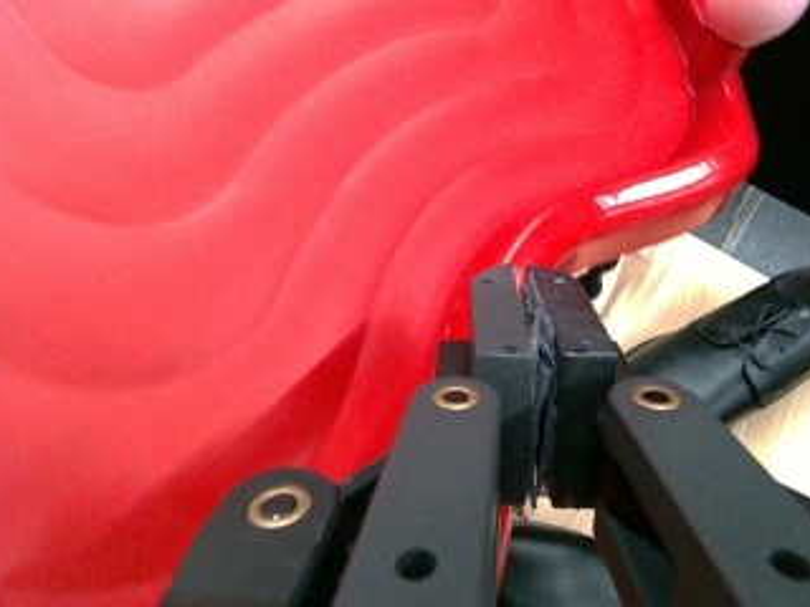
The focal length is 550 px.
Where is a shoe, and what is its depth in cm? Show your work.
Location: (763, 342)
Edge pixels: (736, 300), (783, 393)
Size in the image = sqrt((783 - 736)^2 + (393 - 300)^2) = 104 px
True size: about 8.1 cm
Depth = focal length * true size / size in the image = 550 * 8.1 / 104 = 42.8 cm
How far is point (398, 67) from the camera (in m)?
0.133
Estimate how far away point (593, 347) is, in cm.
8.2
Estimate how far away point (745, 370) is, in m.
0.416
